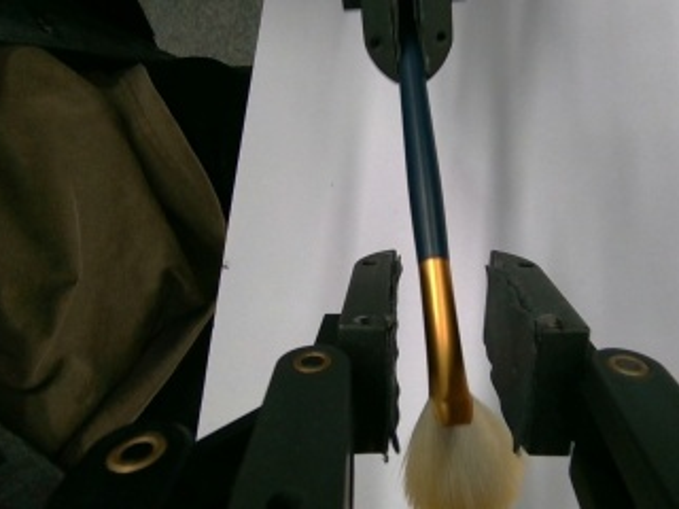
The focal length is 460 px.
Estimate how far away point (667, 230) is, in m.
0.19
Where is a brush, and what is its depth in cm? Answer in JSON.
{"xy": [463, 467], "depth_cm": 8.3}
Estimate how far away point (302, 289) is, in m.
0.20
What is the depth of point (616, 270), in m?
0.19
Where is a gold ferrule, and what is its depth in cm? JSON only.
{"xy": [448, 387], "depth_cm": 8.6}
